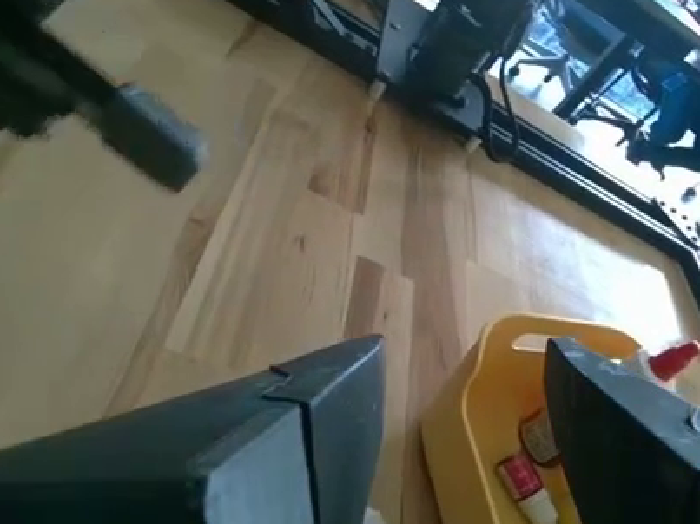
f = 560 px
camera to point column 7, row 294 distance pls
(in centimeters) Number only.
25.5
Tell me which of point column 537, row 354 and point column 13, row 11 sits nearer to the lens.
point column 13, row 11
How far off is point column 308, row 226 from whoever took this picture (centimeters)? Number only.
36.8
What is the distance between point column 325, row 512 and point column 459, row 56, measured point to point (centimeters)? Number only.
49.5
